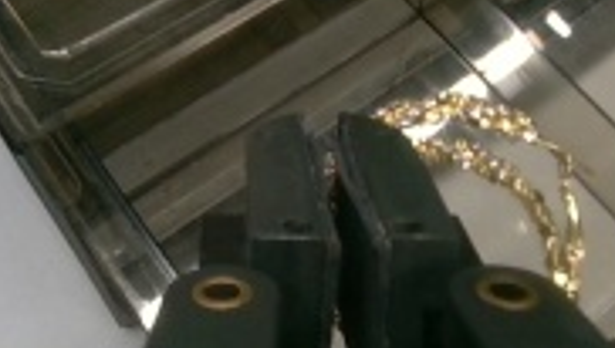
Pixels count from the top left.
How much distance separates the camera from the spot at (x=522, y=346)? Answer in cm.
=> The spot at (x=522, y=346) has a depth from the camera of 6.6 cm.
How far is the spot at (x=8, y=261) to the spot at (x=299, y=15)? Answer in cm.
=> The distance separating the spot at (x=8, y=261) and the spot at (x=299, y=15) is roughly 11.7 cm.
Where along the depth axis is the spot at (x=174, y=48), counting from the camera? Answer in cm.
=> The distance from the camera to the spot at (x=174, y=48) is 10.2 cm.
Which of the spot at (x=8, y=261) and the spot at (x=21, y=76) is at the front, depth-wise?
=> Looking at the spot at (x=8, y=261) and the spot at (x=21, y=76), what sits nearer the lens is the spot at (x=21, y=76).
